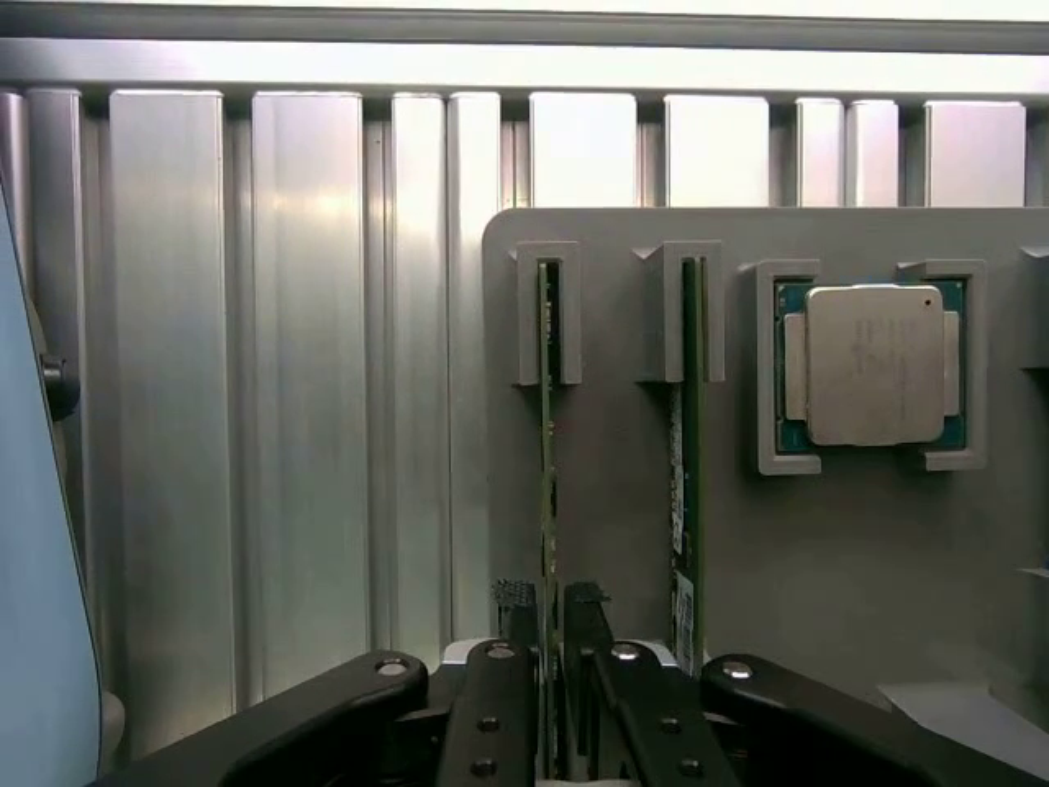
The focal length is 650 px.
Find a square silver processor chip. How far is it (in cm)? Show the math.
Pixel: (872, 335)
Endpoints: (874, 286), (874, 445)
Apparent size = 445 - 286 = 159 px
Actual size ≈ 4.3 cm
Distance from the camera = focal length * actual size / apparent size = 650 * 4.3 / 159 = 17.6 cm
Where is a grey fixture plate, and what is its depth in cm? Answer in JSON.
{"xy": [864, 573], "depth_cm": 18.8}
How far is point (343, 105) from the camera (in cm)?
18.8
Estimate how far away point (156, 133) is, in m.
0.185
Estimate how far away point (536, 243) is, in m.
0.160
